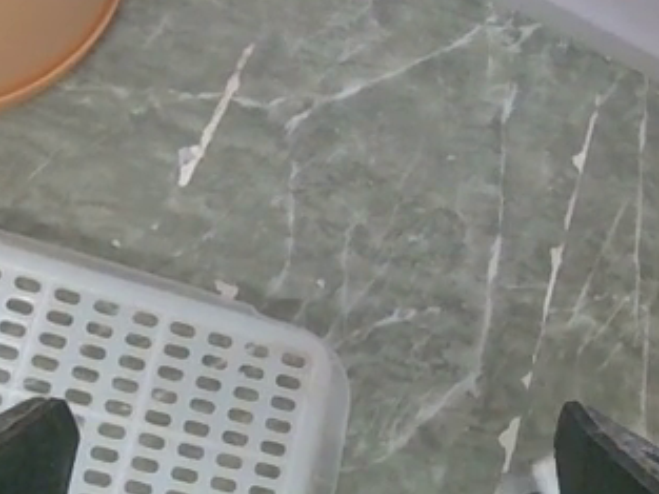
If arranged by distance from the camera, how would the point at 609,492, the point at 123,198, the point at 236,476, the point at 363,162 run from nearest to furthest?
the point at 609,492
the point at 236,476
the point at 123,198
the point at 363,162

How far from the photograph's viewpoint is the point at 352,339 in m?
0.504

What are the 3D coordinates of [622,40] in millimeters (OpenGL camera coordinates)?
(204, 143, -639)

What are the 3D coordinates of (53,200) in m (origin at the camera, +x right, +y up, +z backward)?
(-0.145, 0.024, -0.486)

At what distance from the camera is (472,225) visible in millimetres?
553

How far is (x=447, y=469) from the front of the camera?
491 millimetres

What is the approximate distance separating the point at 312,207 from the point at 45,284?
0.154 metres

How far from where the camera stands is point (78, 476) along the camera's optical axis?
1.436ft

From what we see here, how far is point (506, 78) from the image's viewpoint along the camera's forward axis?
23.68 inches

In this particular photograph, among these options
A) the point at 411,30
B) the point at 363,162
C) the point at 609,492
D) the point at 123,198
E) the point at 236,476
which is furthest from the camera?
the point at 411,30

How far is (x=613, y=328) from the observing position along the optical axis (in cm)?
55.4

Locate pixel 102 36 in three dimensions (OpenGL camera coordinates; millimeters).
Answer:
(-129, 119, -530)

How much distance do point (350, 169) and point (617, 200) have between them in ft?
0.599

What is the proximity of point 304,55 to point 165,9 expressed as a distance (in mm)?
86

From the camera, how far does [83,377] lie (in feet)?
1.495

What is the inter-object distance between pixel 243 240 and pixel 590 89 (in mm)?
271

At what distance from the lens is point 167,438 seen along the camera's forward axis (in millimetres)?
456

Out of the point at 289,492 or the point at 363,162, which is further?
the point at 363,162

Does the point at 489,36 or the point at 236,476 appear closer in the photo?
the point at 236,476

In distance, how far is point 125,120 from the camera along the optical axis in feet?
1.687

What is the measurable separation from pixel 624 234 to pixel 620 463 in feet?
1.622

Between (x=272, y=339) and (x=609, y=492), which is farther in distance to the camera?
(x=272, y=339)

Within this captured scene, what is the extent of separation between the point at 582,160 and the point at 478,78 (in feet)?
0.282
